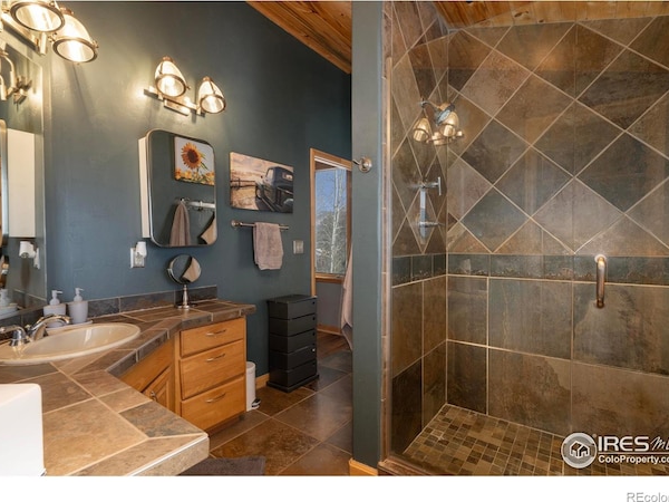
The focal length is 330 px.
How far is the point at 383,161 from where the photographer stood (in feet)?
4.83

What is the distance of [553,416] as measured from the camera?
1843 mm

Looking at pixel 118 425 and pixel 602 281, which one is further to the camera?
pixel 602 281

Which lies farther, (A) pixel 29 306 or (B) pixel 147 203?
(B) pixel 147 203

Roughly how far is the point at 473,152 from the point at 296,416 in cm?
205

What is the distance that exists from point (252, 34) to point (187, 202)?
147 centimetres

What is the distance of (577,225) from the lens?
177cm

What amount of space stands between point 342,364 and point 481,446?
155 centimetres

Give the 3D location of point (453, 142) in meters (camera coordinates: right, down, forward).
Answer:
(0.77, -0.70, 2.08)

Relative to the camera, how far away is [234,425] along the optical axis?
6.71ft

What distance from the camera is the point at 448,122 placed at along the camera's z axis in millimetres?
2011

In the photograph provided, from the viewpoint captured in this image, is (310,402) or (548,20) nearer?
(548,20)

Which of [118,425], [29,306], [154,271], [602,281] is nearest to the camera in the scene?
[118,425]

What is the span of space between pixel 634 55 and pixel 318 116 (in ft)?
7.51

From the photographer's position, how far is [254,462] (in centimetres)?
94

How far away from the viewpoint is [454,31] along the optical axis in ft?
6.86

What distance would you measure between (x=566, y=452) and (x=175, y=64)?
319cm

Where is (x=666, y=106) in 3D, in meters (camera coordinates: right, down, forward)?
(1.64, -0.71, 1.57)

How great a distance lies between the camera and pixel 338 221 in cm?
420

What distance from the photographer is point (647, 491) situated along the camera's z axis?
2.33ft

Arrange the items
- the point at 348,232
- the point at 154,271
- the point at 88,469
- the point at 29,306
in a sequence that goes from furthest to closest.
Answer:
1. the point at 348,232
2. the point at 154,271
3. the point at 29,306
4. the point at 88,469

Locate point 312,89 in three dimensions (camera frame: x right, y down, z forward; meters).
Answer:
(-0.20, -1.52, 3.09)

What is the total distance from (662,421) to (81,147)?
3235 mm
